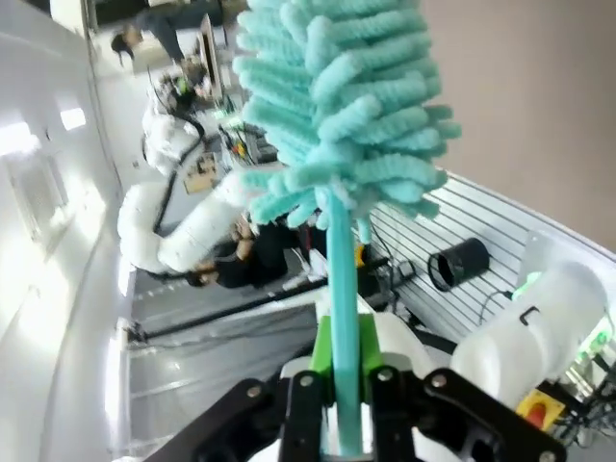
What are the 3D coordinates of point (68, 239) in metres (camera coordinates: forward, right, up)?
(2.917, -2.278, 0.018)

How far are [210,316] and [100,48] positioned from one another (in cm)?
590.1

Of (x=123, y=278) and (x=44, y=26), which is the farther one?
(x=123, y=278)

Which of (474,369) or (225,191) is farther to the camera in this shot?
(225,191)

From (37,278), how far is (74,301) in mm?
660

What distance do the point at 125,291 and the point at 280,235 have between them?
2.916 meters

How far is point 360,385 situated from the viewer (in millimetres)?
118

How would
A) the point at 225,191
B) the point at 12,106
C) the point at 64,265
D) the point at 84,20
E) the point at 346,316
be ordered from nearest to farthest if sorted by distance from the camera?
the point at 346,316, the point at 225,191, the point at 12,106, the point at 64,265, the point at 84,20

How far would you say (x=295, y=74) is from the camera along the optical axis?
4.61 inches

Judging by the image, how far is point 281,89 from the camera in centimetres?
11.8

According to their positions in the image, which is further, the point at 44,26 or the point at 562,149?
the point at 44,26

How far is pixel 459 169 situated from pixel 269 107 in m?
0.393

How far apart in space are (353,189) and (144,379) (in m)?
3.674

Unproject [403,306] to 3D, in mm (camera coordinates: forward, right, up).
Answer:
(954, 291, -186)

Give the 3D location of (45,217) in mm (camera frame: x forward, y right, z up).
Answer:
(2490, -2232, 209)

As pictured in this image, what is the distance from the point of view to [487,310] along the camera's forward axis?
0.612 metres

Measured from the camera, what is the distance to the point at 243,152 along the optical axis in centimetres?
232.2

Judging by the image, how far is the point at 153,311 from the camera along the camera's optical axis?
13.218 ft

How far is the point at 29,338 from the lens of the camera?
1770mm

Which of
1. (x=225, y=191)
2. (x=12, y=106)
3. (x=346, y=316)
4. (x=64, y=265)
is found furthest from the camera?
(x=64, y=265)

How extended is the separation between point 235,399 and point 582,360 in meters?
0.497

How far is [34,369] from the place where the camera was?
5.585 feet

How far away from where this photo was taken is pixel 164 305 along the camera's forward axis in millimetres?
4116
